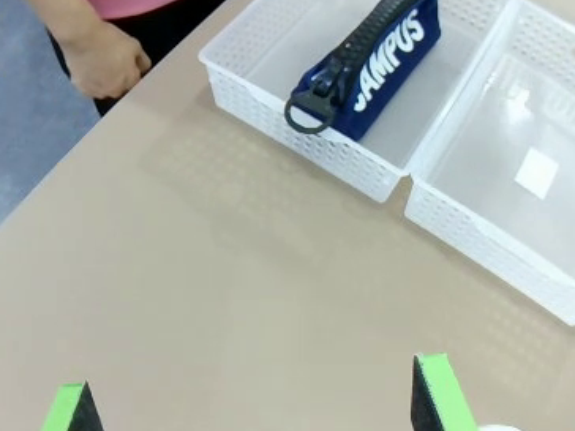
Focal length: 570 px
Which one is more in the foreground, the surface at (281,152) or the surface at (0,100)? -> the surface at (281,152)
Which one is more in the foreground, the surface at (171,98) or the surface at (233,319)? -> the surface at (233,319)
Find the distance between the surface at (438,149) and the camera. In centimetres, please. -> 51.2 cm
I'd like to know the distance between the surface at (0,100) and the surface at (438,149). In centimetres, please. -> 157.3 cm
the depth at the surface at (245,236)? In centimetres, please. -> 50.4 cm
Please tell me the depth of the surface at (98,201) as seen from the camera. In centimetres, please. -> 50.8 cm
